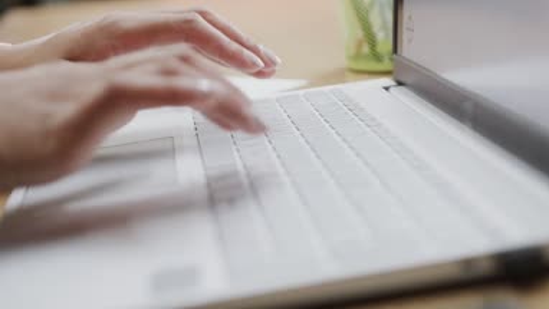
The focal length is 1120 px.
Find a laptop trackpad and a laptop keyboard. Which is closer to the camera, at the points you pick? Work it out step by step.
Laptop trackpad: at (111, 177), depth ~ 51.1 cm
Laptop keyboard: at (328, 190), depth ~ 46.1 cm
Compare the depths: 46.1 < 51.1
Closer: laptop keyboard
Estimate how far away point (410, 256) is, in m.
0.407
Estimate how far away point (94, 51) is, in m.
0.611
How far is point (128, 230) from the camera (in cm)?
45.1
